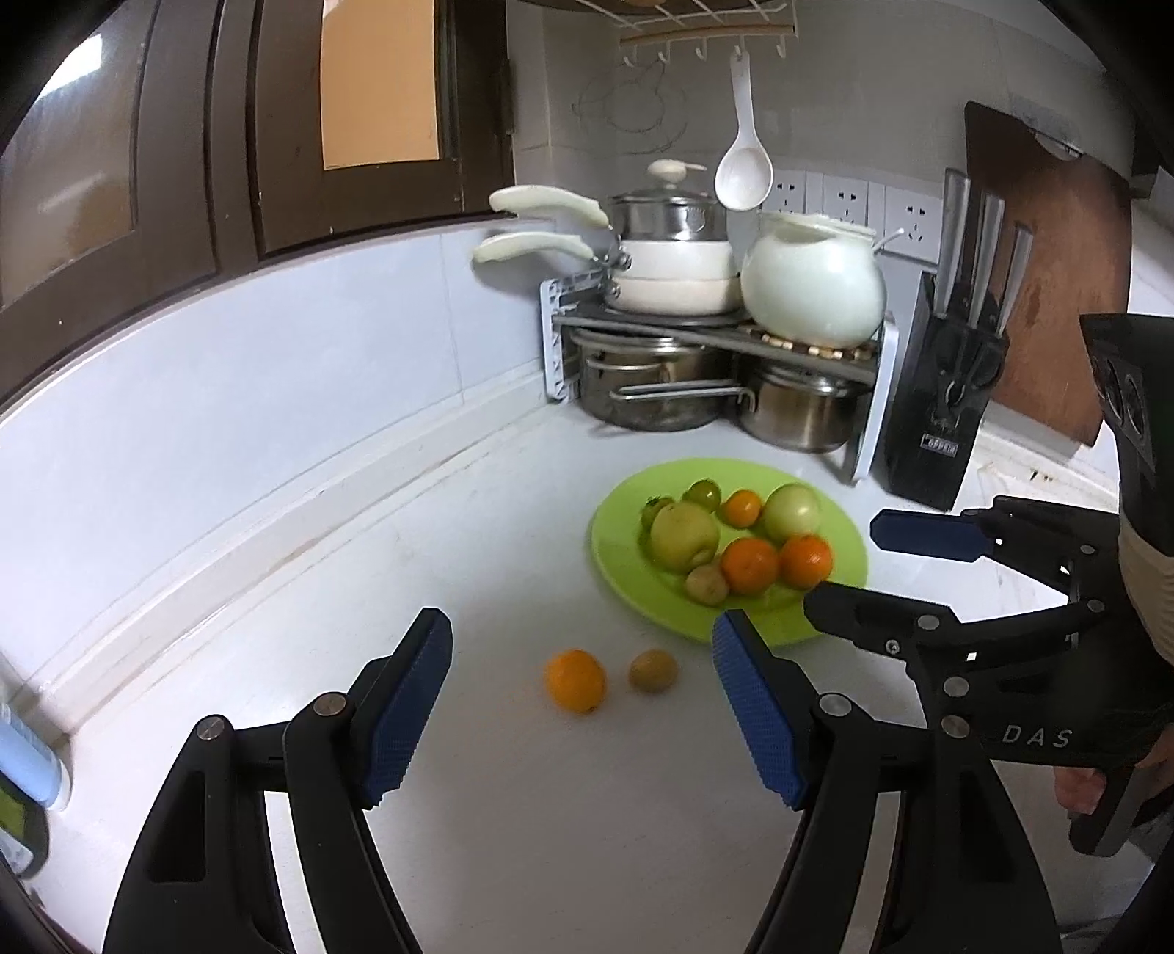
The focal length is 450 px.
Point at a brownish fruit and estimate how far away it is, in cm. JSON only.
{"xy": [653, 671], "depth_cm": 23.8}
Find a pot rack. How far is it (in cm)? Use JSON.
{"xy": [704, 332], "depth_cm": 42.5}
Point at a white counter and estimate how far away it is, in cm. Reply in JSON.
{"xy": [295, 585], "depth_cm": 32.5}
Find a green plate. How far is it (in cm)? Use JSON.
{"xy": [626, 566], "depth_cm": 31.5}
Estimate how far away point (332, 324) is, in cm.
33.6
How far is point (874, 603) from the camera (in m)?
0.115
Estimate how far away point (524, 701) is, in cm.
24.6
